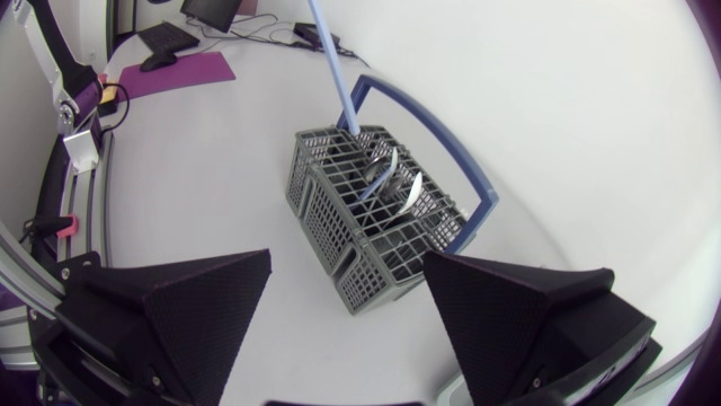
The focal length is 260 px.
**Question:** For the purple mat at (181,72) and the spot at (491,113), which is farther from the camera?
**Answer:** spot at (491,113)

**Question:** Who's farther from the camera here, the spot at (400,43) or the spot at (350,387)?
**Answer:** spot at (400,43)

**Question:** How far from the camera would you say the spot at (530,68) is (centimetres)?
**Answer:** 51.2

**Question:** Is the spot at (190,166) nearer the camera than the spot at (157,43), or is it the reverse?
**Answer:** spot at (190,166)

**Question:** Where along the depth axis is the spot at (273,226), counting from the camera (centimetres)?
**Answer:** 34.8

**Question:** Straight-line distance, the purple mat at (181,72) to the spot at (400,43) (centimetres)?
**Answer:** 74.0

